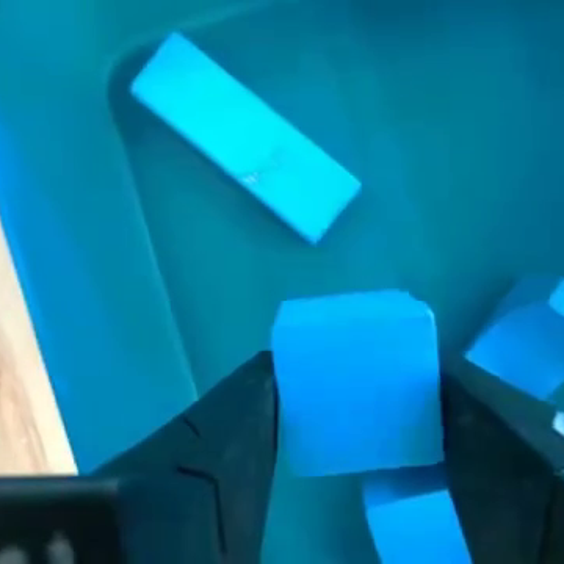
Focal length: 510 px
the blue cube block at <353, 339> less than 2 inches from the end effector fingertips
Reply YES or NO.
YES
